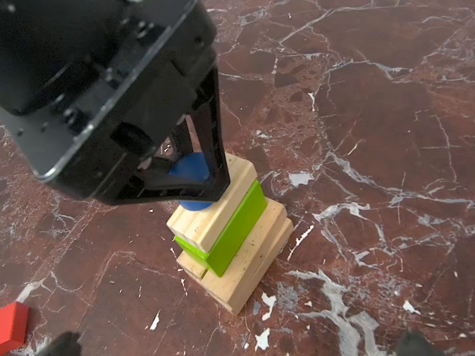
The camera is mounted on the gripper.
Query: Is the TCP nearer the red block at <4, 329> or the lime-green bar at <238, 230>?
Result: lime-green bar
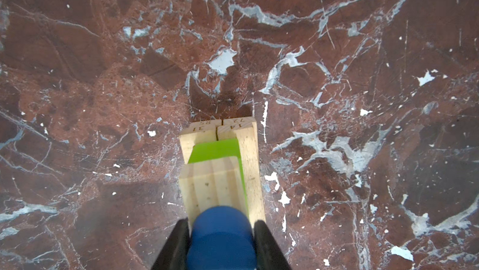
Query: Is the TCP nearer the blue disc at <222, 246> or the lime-green bar at <216, 149>?
Result: blue disc
